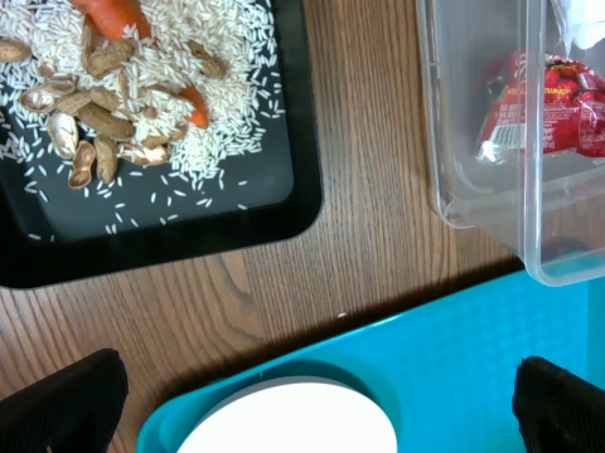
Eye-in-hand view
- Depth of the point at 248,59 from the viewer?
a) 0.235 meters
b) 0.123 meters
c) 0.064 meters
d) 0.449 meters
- a
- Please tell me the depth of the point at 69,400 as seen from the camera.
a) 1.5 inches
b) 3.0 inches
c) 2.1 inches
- b
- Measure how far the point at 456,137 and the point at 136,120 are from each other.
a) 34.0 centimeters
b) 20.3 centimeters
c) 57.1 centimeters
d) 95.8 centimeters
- b
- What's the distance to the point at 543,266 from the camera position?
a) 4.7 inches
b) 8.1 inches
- b
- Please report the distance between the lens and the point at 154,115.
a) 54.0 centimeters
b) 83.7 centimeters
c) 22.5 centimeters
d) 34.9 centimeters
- c
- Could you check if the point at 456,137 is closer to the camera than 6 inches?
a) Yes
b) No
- b
